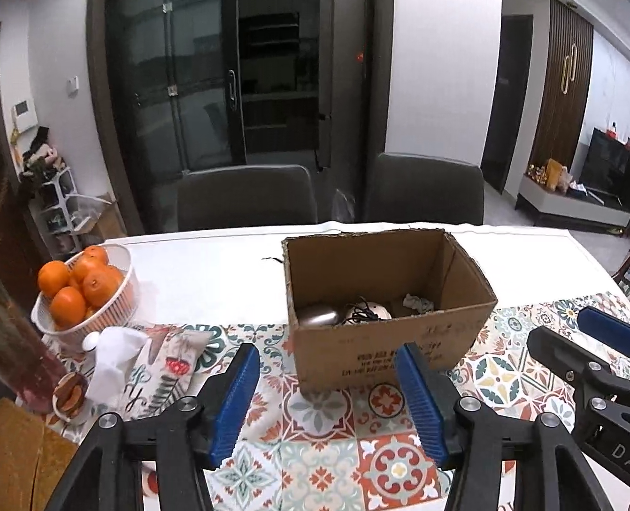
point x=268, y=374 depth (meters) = 0.377
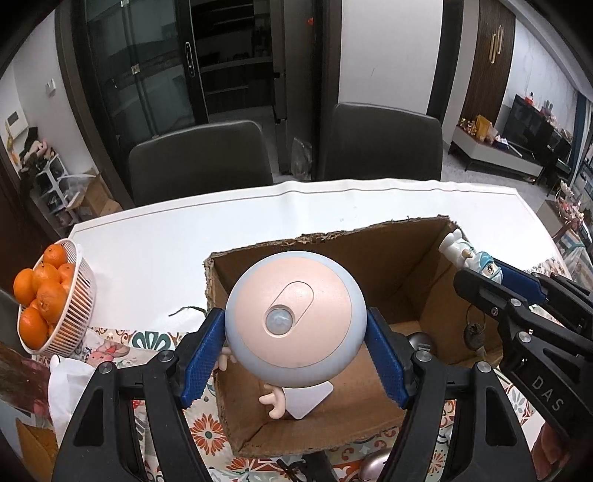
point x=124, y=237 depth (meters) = 0.394
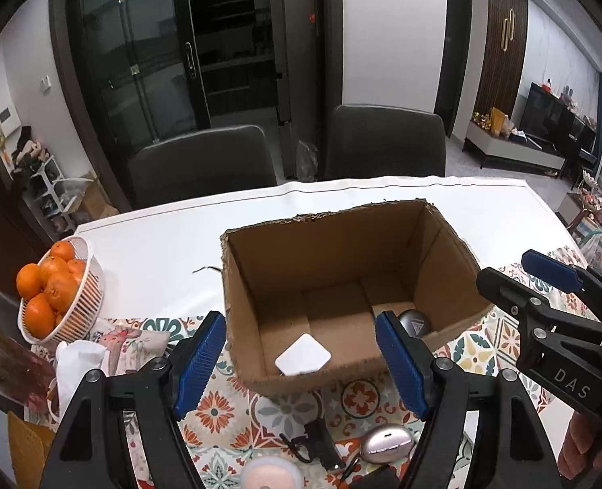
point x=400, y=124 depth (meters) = 0.636
